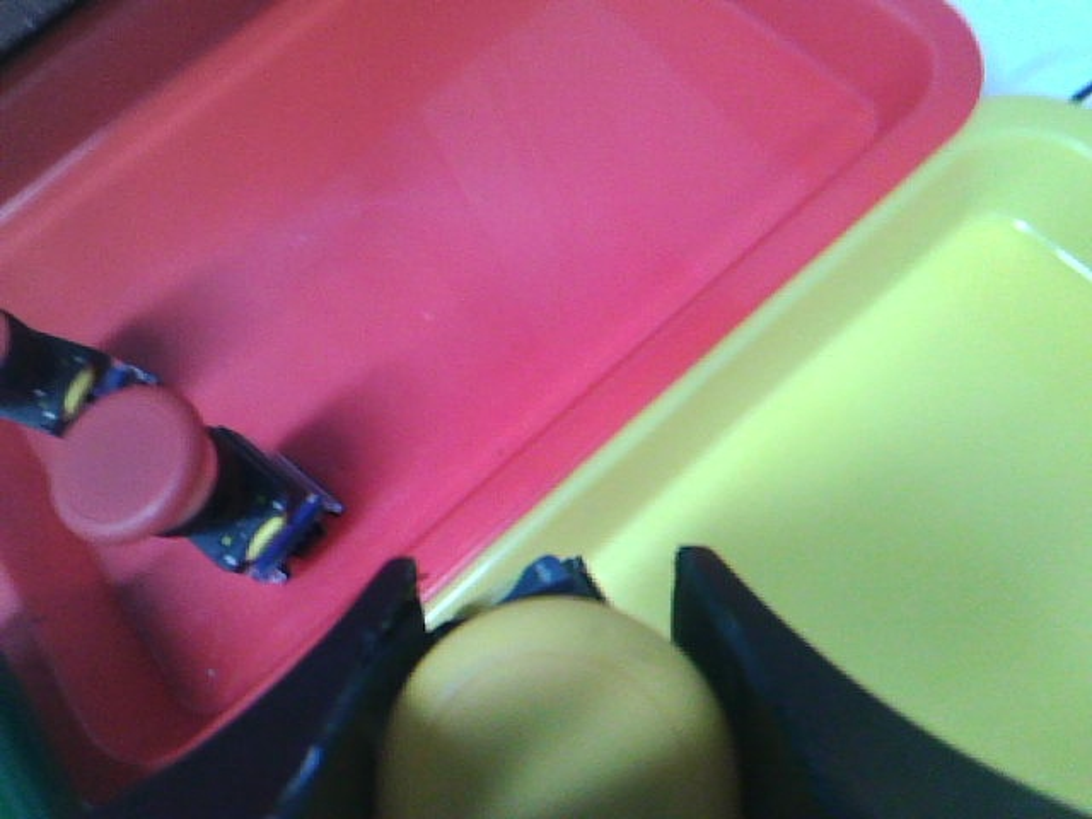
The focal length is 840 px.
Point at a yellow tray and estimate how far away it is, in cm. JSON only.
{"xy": [877, 447], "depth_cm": 24.1}
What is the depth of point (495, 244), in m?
0.287
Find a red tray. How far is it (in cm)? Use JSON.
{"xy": [422, 239], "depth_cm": 29.4}
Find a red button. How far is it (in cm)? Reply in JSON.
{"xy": [133, 464], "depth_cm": 19.7}
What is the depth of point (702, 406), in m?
0.235
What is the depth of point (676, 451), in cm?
24.1
